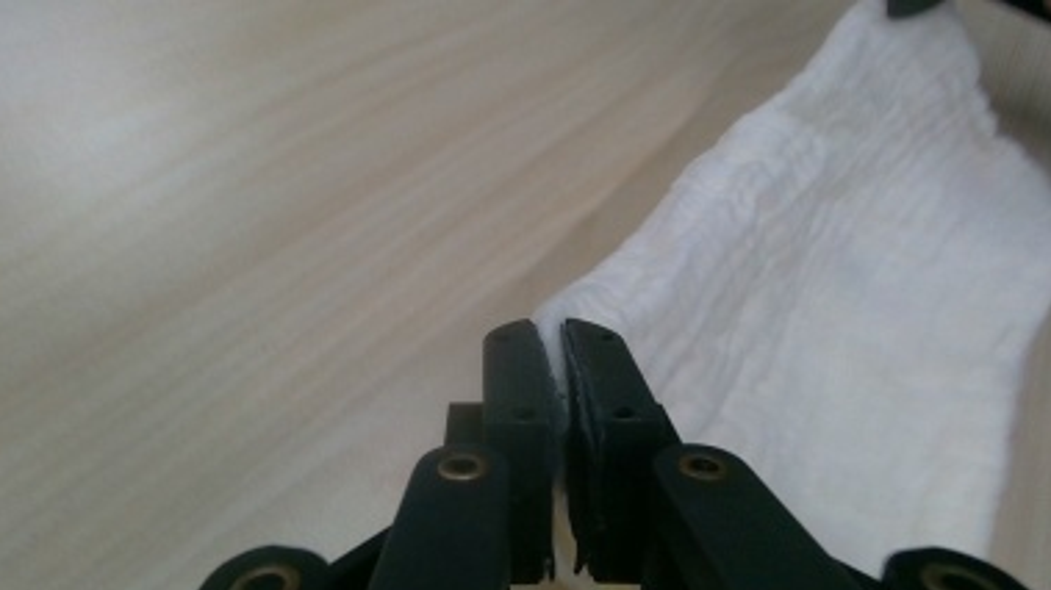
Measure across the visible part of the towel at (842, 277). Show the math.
Real size: about 13.2 cm
Edge pixels: (715, 147), (1005, 445)
Size in pixels = sqrt((1005 - 715)^2 + (445 - 147)^2) = 416 px
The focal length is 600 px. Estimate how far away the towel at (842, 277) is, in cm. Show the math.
Distance from the camera = focal length * real size / size in pixels = 600 * 13.2 / 416 = 19.0 cm
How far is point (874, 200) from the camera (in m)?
0.23
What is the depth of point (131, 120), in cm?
19.8
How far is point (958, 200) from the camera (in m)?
0.24
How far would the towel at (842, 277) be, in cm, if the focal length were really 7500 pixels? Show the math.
Distance from the camera = focal length * real size / size in pixels = 7500 * 13.2 / 416 = 238.0 cm
